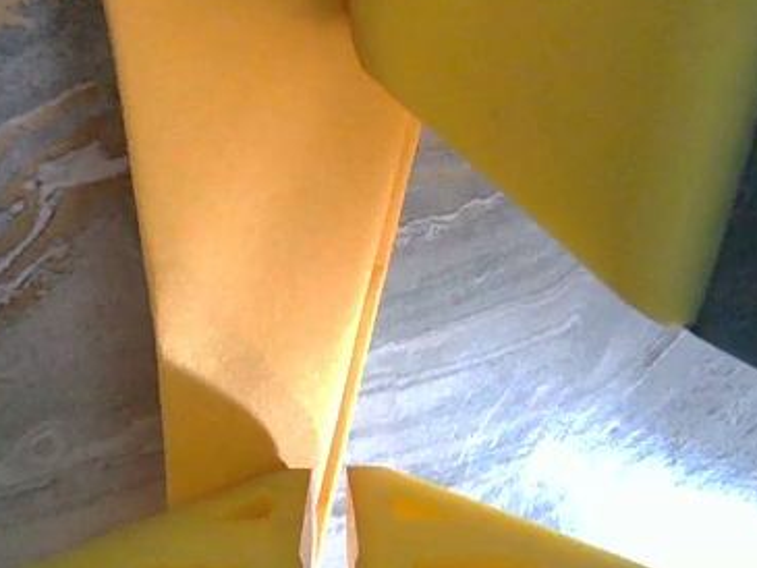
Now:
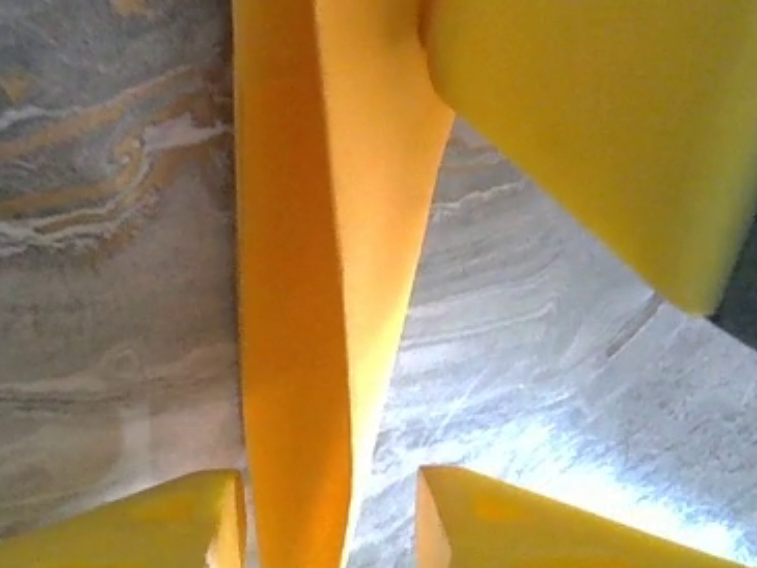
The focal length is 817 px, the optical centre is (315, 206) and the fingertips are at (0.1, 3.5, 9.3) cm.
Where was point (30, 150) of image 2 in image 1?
out of view
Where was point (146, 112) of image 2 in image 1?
[38, 146]
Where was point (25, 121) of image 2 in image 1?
out of view
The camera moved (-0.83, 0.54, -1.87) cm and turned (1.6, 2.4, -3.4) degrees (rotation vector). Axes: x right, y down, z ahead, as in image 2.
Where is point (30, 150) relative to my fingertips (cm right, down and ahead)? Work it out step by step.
Same point in image 1: out of view, so can't triangulate
Estimated depth ≈ 8.2 cm
Right of the camera = (x − centre x) × depth ÷ focal length = (30 − 315) × 8.2 ÷ 817 = -2.9 cm
Down from the camera = (y − centre y) × depth ÷ focal length = (150 − 206) × 8.2 ÷ 817 = -0.6 cm
Offset = (right, down, depth) − fingertips = (-2.9, -0.6, 8.2) − (0.1, 3.5, 9.3) = (-3.0, -4.1, -1.1) cm
Between the fingers? no
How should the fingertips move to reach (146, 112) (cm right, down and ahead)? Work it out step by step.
Same point in image 1: (38, 146)
Lens distortion: small
Without the rotation = (38, 146) rotated by (-1.6, -2.4, 3.4) degrees = (3, 151)
Disparity in x = 3 − 146 = -143 px
Pixels from centre = 3 − 315 = -312 px
Depth = (focal length × move right − pixels from centre × move ahead) ÷ disparity = (817 × (-0.83) − (-312) × (-1.87)) ÷ (-143) = (-678.11 − 583.44) ÷ (-143) = -1261.55 ÷ (-143) = 8.8 cm
Right of the camera = (x − centre x) × depth ÷ focal length = (146 − 315) × 8.8 ÷ 817 = -1.8 cm
Down from the camera = (y − centre y) × depth ÷ focal length = (112 − 206) × 8.8 ÷ 817 = -1.0 cm
Offset = (right, down, depth) − fingertips = (-1.8, -1.0, 8.8) − (0.1, 3.5, 9.3) = (-1.9, -4.5, -0.5) cm
Between the fingers? no
